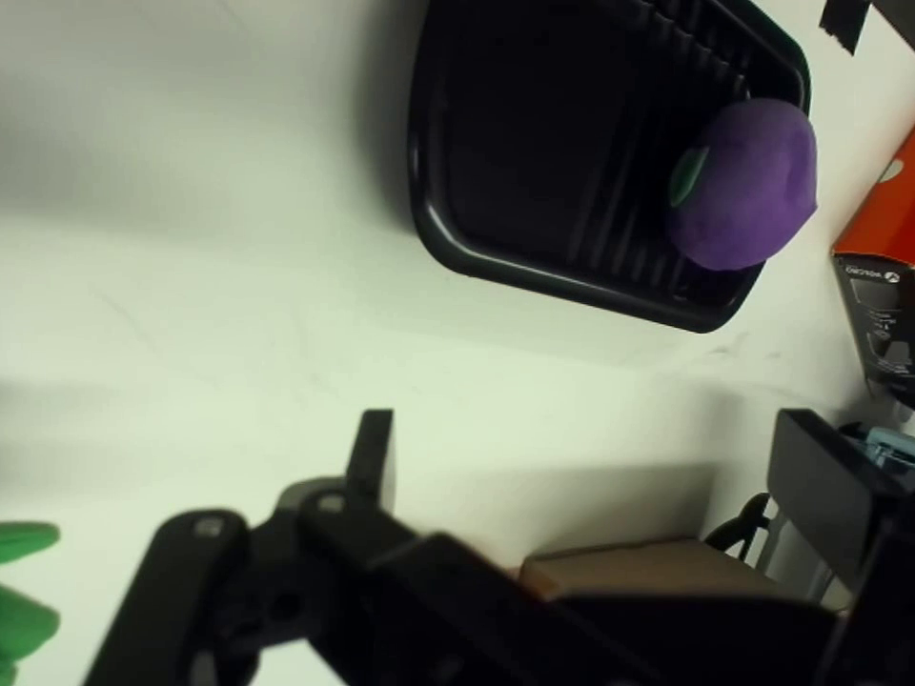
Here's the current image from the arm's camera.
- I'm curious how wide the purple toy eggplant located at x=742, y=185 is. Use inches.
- 2.6 inches
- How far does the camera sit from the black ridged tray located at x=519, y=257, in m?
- 0.281 meters
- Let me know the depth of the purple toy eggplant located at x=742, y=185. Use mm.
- 322 millimeters
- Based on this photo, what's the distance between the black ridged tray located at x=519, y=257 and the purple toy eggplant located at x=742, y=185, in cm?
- 12.0 centimeters
